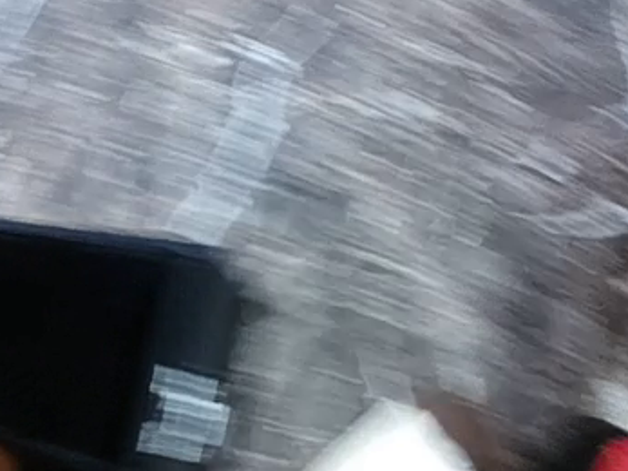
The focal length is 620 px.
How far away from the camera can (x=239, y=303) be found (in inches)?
11.15

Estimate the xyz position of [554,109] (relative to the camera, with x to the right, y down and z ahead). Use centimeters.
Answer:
(12.7, -6.8, 30.9)

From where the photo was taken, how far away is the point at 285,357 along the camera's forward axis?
10.91 inches

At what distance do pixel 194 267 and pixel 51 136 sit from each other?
19.6cm

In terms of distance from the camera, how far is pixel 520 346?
0.261 meters

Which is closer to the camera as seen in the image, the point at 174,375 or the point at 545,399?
the point at 174,375

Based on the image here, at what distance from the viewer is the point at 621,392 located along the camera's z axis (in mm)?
243

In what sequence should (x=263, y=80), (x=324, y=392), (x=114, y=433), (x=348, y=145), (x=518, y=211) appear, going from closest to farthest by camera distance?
(x=114, y=433), (x=324, y=392), (x=518, y=211), (x=348, y=145), (x=263, y=80)

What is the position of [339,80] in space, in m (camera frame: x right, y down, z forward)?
(0.014, -0.086, 0.339)

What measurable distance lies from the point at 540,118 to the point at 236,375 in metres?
0.201

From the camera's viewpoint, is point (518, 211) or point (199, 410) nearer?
point (199, 410)

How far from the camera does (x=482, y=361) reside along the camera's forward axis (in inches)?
10.27

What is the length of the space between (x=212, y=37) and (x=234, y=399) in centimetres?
22.1

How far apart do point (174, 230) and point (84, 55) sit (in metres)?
0.162

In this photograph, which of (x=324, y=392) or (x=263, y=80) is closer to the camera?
(x=324, y=392)

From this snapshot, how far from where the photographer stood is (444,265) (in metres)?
0.283

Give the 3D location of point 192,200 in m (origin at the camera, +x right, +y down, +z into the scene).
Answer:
(-0.063, -0.019, 0.321)

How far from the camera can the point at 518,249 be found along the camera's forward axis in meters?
0.280

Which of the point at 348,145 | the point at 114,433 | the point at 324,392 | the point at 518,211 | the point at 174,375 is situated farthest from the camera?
the point at 348,145

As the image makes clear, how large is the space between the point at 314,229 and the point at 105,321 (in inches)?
4.27

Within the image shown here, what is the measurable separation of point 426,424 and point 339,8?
248 millimetres

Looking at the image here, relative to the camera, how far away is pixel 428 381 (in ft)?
0.858

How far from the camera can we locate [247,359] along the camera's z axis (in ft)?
0.917
